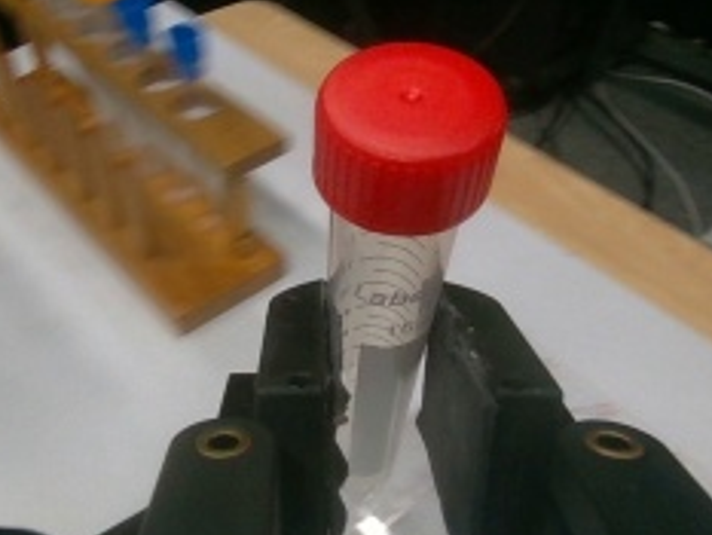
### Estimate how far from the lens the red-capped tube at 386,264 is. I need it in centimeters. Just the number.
7.1

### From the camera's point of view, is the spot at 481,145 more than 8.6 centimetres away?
nope

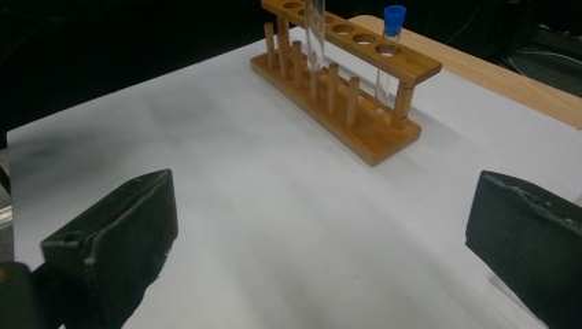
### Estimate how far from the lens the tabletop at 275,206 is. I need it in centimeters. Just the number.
26.4

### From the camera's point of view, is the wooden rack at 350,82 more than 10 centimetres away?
yep

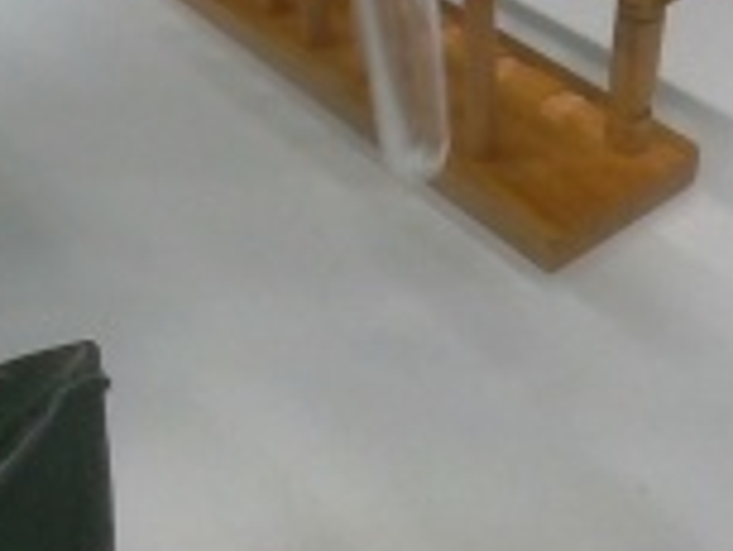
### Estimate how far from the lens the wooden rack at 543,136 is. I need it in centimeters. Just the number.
34.6

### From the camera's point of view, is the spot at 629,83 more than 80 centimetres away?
nope

